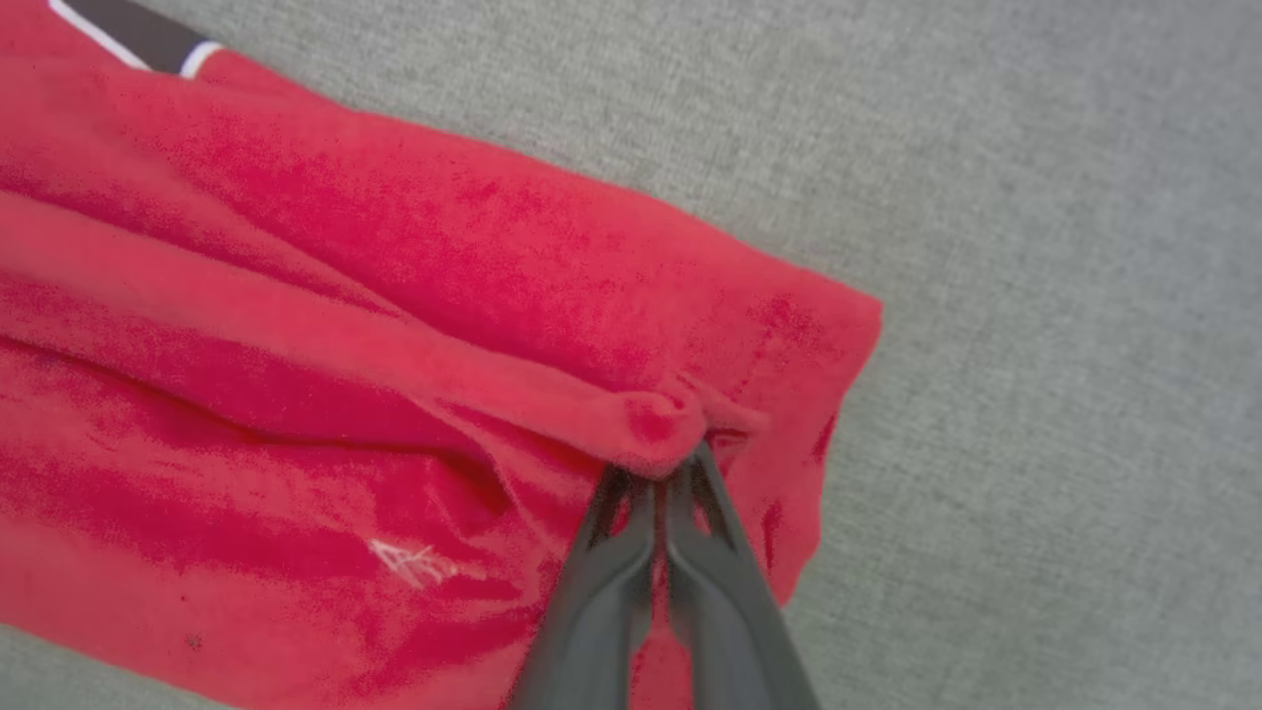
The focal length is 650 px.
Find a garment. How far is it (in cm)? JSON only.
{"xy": [247, 345], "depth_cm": 13.0}
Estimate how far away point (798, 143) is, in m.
0.14
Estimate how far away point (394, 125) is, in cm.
13.1
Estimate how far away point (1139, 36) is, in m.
0.14
